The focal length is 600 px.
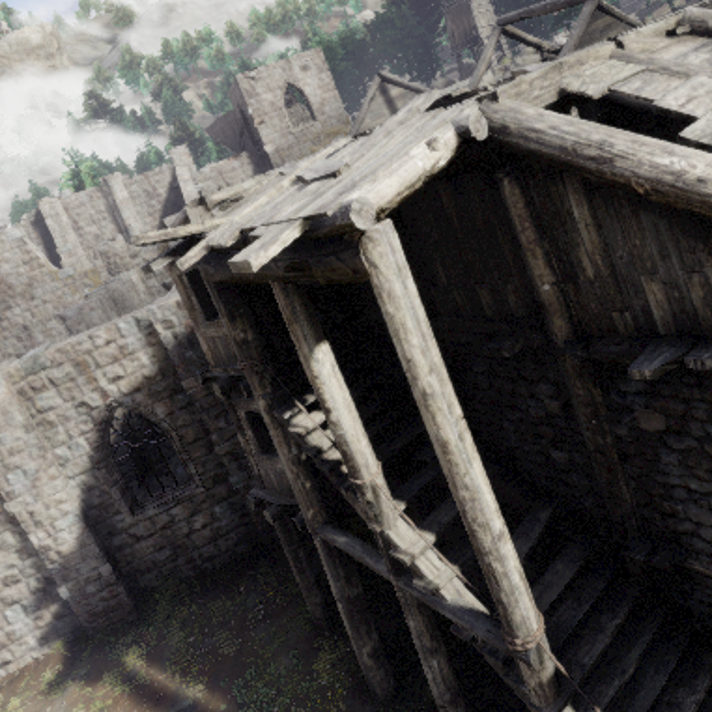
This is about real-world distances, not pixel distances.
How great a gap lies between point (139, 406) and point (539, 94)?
13.0 meters

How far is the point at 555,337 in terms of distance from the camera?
7.40 meters

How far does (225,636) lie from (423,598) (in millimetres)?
8836

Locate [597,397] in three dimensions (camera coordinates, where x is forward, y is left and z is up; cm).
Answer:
(748, -304, -47)

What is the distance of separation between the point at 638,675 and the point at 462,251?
5810 millimetres

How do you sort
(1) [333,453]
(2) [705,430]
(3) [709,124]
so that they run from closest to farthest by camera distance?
(3) [709,124] < (2) [705,430] < (1) [333,453]

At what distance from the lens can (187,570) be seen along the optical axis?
58.3 ft

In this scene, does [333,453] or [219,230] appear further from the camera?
[333,453]

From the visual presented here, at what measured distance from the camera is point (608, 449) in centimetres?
770

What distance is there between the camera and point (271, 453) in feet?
39.3

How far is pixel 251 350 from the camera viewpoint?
1002cm

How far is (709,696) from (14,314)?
35.2 m

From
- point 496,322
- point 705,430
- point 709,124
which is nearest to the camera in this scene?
point 709,124

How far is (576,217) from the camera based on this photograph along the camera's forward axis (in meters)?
6.39

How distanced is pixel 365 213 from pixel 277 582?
13.3 meters

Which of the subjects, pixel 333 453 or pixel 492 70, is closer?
pixel 333 453

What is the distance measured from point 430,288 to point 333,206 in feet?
11.9

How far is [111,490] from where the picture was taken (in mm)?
16679

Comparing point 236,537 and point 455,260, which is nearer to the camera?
point 455,260

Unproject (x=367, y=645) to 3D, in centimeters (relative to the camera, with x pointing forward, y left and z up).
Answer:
(1201, -26, -528)

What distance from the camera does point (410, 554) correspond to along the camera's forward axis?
8660 millimetres

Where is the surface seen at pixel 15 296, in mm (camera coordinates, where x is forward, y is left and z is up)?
(33495, 18380, 3507)

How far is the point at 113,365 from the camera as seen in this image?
15.8 m
